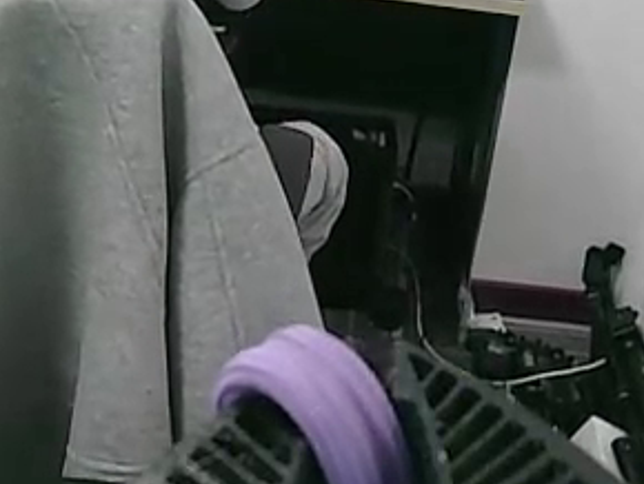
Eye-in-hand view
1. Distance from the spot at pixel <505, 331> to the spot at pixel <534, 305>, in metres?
~0.106 m
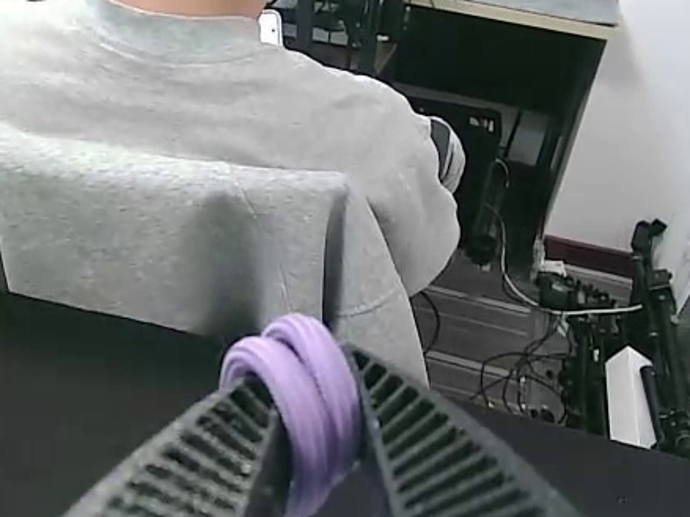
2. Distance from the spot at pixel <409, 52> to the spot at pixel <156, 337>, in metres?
~1.394 m
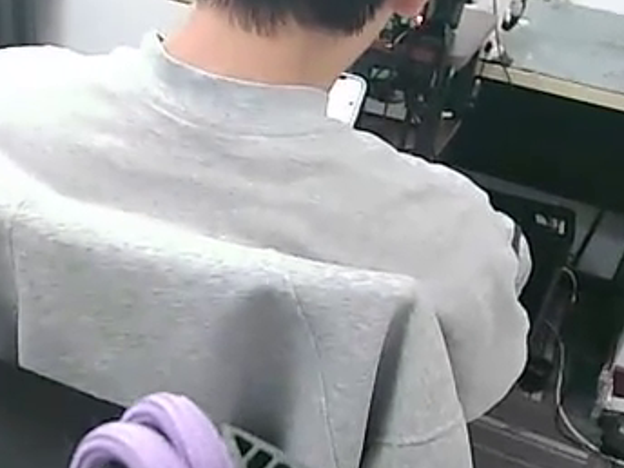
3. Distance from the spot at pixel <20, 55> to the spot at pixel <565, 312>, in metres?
~1.578 m
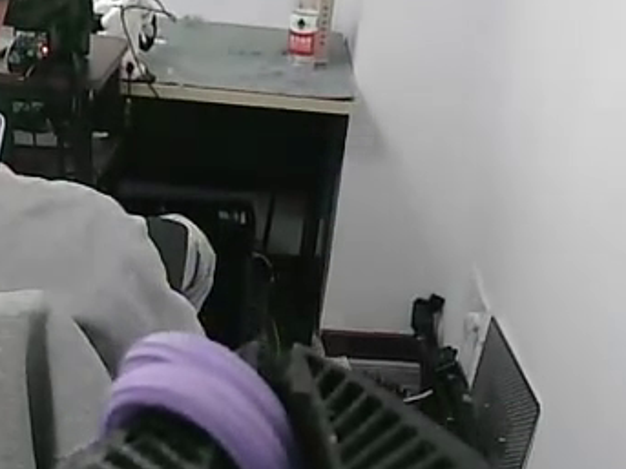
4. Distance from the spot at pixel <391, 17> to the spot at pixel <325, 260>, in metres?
~0.588 m
